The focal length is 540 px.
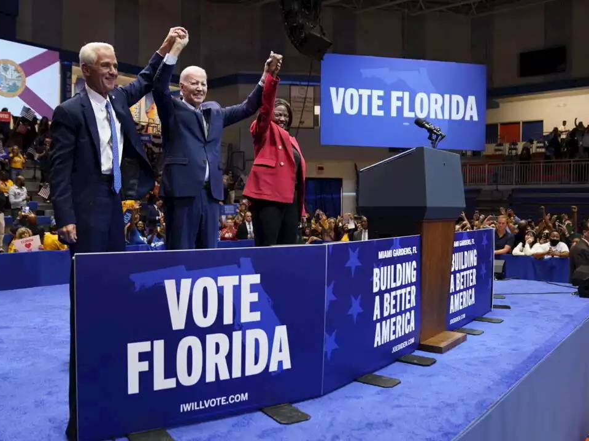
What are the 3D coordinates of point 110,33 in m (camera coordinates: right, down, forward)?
(-5.22, -5.30, 15.14)

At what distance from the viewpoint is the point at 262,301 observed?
1.78 metres

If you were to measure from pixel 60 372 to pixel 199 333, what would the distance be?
0.86 m

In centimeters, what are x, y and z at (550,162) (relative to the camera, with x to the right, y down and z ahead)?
(715, -164, 1563)

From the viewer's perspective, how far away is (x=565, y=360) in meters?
2.79

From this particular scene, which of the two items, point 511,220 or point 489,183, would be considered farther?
point 489,183

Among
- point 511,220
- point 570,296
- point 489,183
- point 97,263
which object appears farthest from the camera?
point 489,183

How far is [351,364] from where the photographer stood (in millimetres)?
2106

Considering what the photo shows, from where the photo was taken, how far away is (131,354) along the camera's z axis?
153cm

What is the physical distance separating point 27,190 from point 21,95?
2.59m

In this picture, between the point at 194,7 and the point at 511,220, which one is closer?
the point at 511,220

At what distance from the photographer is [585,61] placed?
55.1 ft

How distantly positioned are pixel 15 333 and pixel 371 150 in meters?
15.6

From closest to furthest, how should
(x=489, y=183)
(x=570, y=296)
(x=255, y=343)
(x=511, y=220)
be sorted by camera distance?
(x=255, y=343) < (x=570, y=296) < (x=511, y=220) < (x=489, y=183)

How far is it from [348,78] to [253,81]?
10.4 meters

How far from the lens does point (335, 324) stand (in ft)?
6.59

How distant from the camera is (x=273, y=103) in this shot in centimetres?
274

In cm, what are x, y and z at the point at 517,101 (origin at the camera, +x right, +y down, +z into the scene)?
(766, -411, 1911)

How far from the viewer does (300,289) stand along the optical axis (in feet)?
6.13

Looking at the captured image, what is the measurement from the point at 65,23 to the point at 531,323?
47.4 ft

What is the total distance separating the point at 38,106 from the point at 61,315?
1049 centimetres

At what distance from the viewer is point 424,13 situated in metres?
18.0

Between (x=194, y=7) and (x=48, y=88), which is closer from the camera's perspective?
(x=48, y=88)
